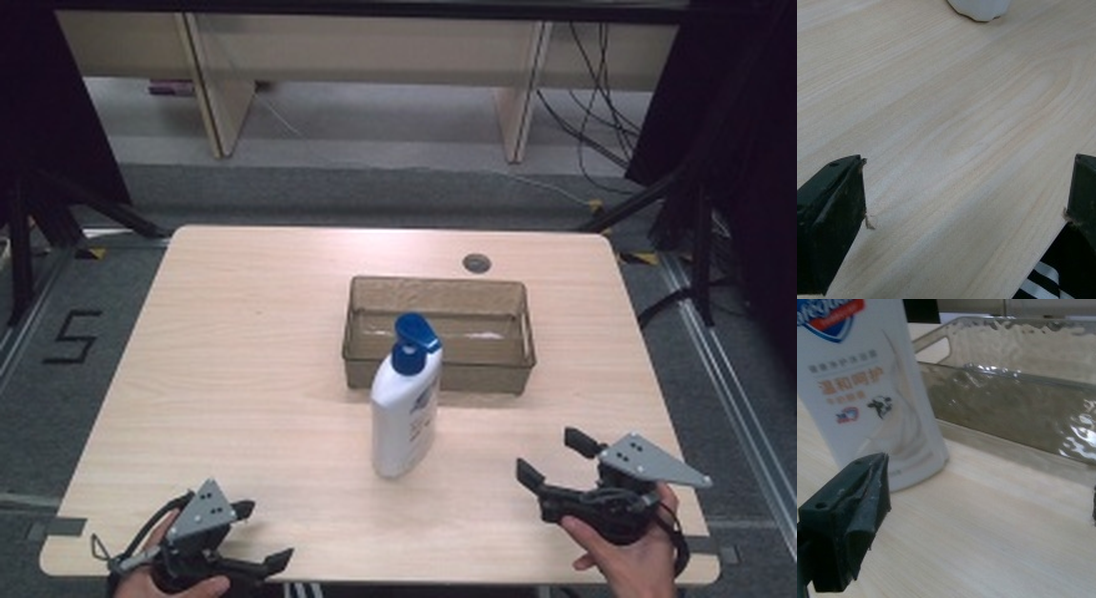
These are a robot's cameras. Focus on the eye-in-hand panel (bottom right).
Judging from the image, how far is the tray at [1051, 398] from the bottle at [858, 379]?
Around 14.8 cm.
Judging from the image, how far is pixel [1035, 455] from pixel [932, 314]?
Around 140.5 cm.
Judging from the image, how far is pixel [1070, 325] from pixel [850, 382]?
Around 26.5 cm.
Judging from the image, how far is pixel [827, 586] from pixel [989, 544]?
Around 14.6 cm.
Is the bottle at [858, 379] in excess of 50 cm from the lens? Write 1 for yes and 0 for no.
0
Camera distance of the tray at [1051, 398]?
Around 21.4 cm.
